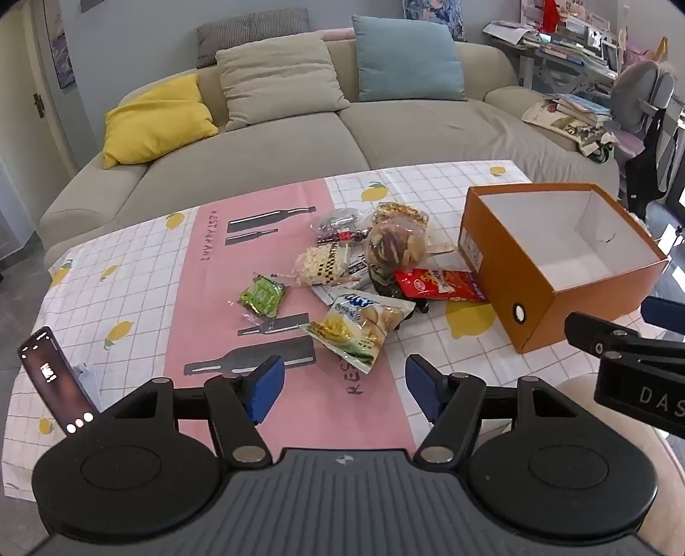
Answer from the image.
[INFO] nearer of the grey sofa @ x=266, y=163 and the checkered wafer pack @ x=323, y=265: the checkered wafer pack
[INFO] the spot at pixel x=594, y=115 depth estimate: 30.6 inches
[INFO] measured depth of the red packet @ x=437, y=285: 16.0 inches
